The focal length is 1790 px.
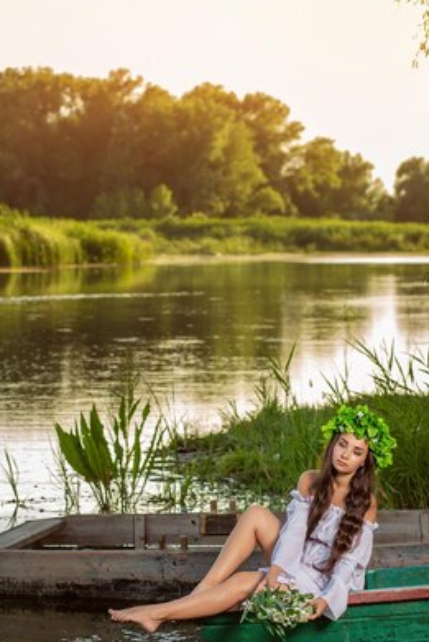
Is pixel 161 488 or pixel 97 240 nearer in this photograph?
pixel 161 488

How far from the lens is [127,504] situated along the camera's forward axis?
11018mm

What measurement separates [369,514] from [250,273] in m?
45.0

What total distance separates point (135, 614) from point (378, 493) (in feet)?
10.9

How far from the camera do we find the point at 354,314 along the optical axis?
30978 millimetres

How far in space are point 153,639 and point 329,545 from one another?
1070 millimetres

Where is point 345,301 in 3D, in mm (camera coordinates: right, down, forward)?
(2627, -395, 35804)

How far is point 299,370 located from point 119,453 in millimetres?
10149

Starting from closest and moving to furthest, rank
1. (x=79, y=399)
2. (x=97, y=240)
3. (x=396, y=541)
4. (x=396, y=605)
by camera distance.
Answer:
1. (x=396, y=605)
2. (x=396, y=541)
3. (x=79, y=399)
4. (x=97, y=240)

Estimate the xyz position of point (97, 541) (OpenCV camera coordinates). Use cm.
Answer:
(-61, 115, 942)

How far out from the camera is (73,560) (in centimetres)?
846

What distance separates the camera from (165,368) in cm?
2096

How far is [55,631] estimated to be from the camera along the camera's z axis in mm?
8218

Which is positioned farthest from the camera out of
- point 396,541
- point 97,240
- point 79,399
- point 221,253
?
point 221,253

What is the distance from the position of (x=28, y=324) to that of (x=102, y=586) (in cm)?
2029

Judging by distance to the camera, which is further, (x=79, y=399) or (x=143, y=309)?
(x=143, y=309)

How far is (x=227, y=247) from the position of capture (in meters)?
75.4

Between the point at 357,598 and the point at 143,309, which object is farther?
the point at 143,309

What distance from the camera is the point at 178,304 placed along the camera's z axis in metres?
34.6

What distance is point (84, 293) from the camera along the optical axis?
38.8 meters

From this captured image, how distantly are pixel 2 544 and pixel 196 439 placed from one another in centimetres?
532

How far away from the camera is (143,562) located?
845 centimetres

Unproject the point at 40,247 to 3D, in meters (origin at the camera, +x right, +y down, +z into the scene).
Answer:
(-5.24, -2.22, 53.72)
